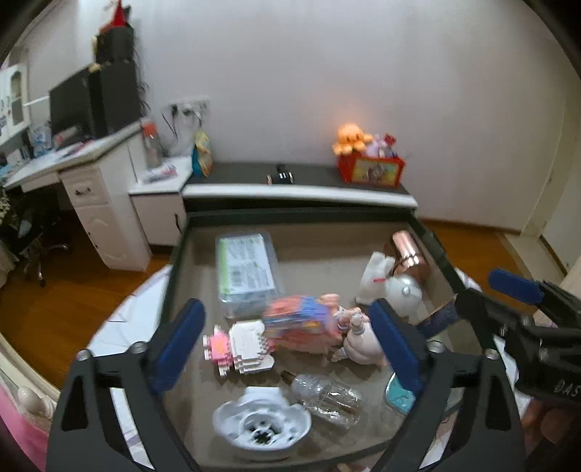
Query: Could you estimate how far the dark-rimmed tray @ (291, 215) is from the camera, in cm?
Result: Close to 24.4 cm.
Query: How much extra distance from the camera does the spot at pixel (146, 289) have compared with the spot at pixel (161, 355), in cm?
Result: About 15.0 cm further away.
Query: Depth reading at the spot at pixel (195, 358), in cm?
Result: That's 16.4 cm.
Query: Guess how far the spot at pixel (106, 171) is from the lens. Report lengths in cm.
Result: Approximately 70.4 cm.
